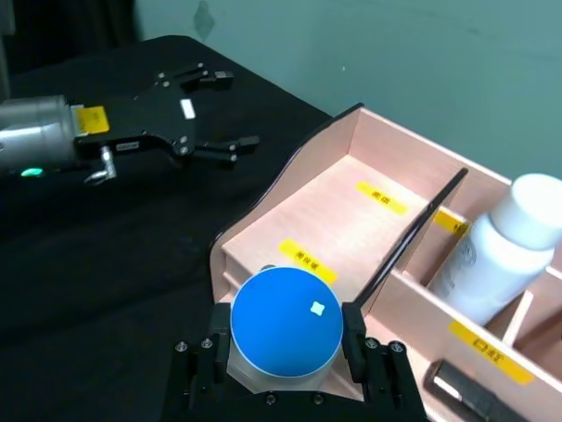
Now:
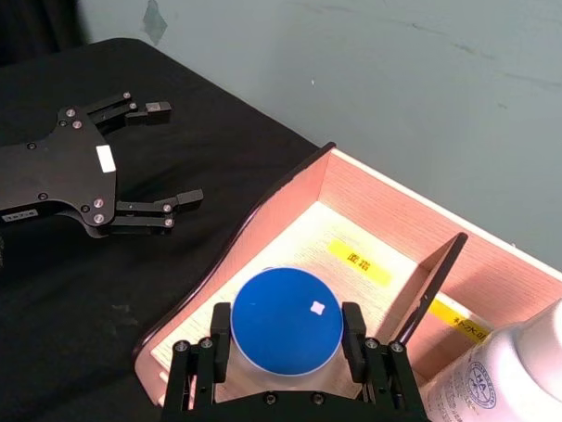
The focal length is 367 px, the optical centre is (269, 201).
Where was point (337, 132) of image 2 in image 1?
hidden
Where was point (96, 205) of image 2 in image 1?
[182, 140]
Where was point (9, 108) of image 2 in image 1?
[86, 90]
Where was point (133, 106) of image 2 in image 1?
[205, 73]
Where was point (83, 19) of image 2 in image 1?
[138, 21]
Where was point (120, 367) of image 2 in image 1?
[187, 280]
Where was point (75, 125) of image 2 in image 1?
[165, 84]
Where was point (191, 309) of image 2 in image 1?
[250, 220]
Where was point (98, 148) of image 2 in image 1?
[182, 101]
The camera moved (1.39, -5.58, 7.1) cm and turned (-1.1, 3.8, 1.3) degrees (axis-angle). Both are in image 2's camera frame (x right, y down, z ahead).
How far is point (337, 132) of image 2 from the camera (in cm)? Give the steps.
In image 1: hidden, so can't triangulate
Depth by eye ≈ 47.1 cm
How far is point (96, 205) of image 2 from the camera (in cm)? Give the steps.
In image 1: (182, 140)
Lens distortion: small
Corrected for the turn = (182, 140) rotated by (1.1, -3.8, -1.3) degrees = (154, 134)
Disparity in y = 134 - 205 = -71 px
Pixels from centre = 134 - 201 = -67 px
Depth = (focal length · move down - pixels from centre · move ahead) / disparity = (367 · (-5.58) - (-67) · 7.1) / (-71) = (-2047.86 - (-475.7)) / (-71) = -1572.16 / (-71) = 22.1 cm
